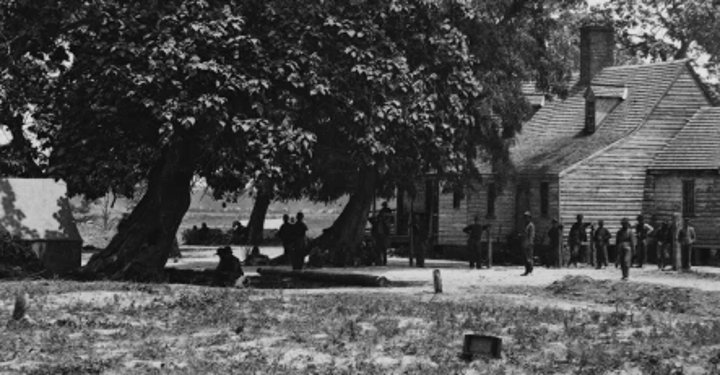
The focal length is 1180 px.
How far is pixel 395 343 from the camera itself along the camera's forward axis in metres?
15.6

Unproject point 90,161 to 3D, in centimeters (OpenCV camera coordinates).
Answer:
(-608, -60, 2732)

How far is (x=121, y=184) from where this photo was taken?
28.7 meters

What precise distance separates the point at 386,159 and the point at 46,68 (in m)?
8.49

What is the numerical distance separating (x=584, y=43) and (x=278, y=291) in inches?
1206

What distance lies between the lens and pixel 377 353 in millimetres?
14705

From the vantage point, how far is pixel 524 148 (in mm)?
51582

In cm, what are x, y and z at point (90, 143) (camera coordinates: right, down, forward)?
(-610, -101, 2741)

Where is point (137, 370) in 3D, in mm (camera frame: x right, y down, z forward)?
(-2434, 2013, 13334)

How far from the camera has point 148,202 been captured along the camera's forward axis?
30.1 meters

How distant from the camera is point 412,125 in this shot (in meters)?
28.5

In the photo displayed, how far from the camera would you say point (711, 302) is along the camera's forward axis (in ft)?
76.4

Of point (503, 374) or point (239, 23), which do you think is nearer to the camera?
point (503, 374)

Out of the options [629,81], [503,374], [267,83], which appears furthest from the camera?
[629,81]

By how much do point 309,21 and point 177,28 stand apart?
3129mm

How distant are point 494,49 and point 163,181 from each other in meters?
13.2

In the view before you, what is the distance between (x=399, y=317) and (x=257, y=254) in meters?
27.0

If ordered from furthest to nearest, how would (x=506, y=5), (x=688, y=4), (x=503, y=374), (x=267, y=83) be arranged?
(x=688, y=4) > (x=506, y=5) > (x=267, y=83) > (x=503, y=374)

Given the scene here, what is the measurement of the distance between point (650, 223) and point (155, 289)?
27888 mm

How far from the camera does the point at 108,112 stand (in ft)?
87.4

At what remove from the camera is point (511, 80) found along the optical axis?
39.2 meters

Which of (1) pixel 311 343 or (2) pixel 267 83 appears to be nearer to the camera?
(1) pixel 311 343
